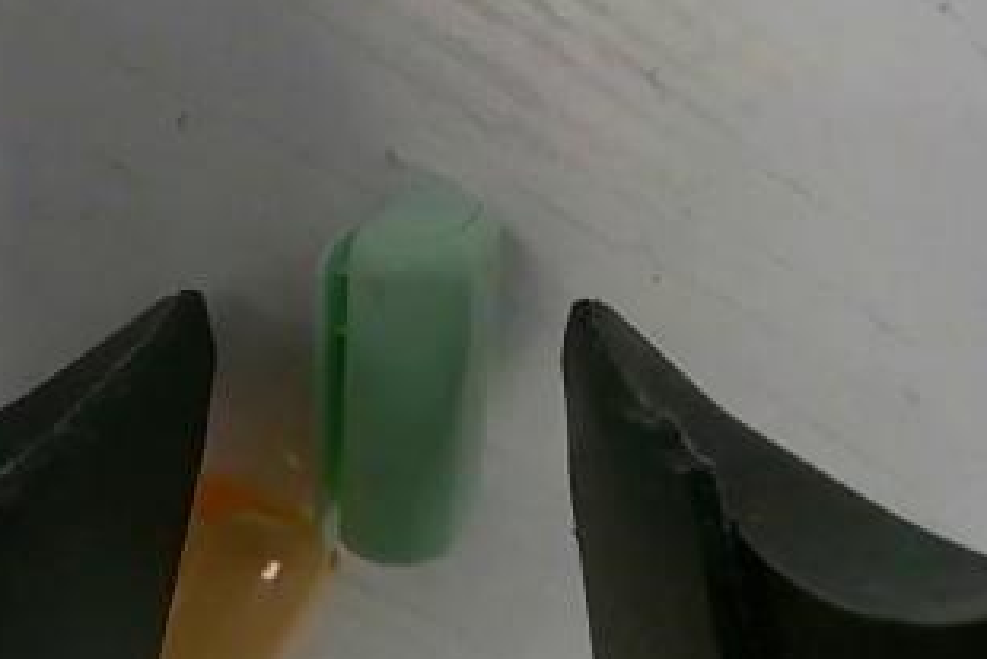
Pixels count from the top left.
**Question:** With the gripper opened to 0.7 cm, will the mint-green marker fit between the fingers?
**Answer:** nope

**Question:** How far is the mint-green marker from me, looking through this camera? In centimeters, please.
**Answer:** about 13.6 cm

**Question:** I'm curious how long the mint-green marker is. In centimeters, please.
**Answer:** about 4.3 cm

